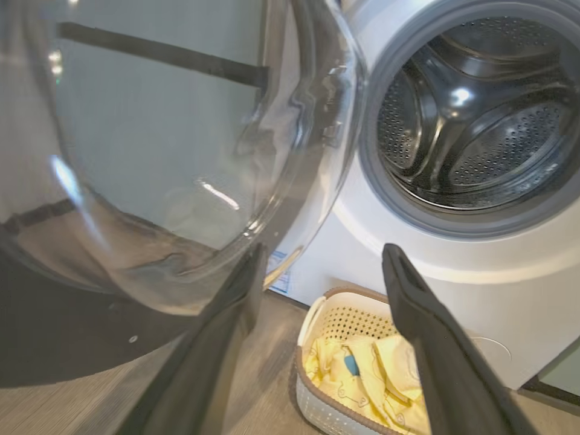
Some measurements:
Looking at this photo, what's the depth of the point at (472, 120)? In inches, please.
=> It's 14.3in away.
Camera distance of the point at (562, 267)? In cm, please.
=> Looks like 38.0cm.
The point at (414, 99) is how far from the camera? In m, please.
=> 0.378m.
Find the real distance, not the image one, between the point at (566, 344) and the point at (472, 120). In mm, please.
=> The distance is about 417mm.
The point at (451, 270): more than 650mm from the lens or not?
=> no
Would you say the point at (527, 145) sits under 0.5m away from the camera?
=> yes
